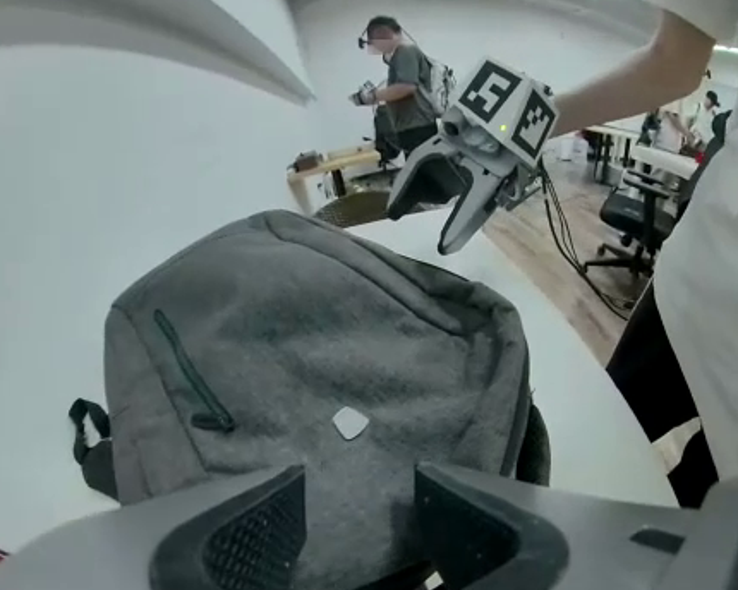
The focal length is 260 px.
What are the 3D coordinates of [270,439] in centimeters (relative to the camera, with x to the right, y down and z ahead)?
(-6.0, 8.5, 13.3)

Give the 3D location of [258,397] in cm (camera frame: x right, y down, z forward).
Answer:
(-7.2, 6.5, 15.1)

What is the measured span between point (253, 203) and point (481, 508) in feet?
3.938

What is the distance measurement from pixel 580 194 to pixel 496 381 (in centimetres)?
364.8

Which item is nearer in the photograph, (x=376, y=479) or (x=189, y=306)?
(x=376, y=479)

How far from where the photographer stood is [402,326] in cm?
19.8

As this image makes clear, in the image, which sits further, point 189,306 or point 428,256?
point 428,256

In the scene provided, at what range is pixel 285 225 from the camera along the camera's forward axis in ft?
0.985

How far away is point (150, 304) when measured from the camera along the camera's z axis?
0.208m

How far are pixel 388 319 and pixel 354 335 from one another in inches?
1.19

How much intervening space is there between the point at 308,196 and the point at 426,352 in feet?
7.665

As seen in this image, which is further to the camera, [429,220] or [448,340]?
[429,220]

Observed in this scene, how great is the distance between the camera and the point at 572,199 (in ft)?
8.077

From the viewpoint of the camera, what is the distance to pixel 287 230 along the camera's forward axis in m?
0.293

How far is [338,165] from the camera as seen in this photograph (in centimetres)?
170.5

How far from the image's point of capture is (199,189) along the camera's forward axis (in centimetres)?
66.1

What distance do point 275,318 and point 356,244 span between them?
0.114 m

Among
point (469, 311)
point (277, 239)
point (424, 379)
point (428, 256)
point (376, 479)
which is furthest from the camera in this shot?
point (428, 256)

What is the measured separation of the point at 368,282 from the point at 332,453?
0.137 metres

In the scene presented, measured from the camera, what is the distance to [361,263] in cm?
23.9

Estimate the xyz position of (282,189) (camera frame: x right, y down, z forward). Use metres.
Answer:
(-0.518, -0.655, 1.525)

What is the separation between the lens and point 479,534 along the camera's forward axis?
5.6cm

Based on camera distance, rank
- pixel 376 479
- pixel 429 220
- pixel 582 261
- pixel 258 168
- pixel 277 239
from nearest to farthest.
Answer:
pixel 376 479 < pixel 277 239 < pixel 429 220 < pixel 258 168 < pixel 582 261
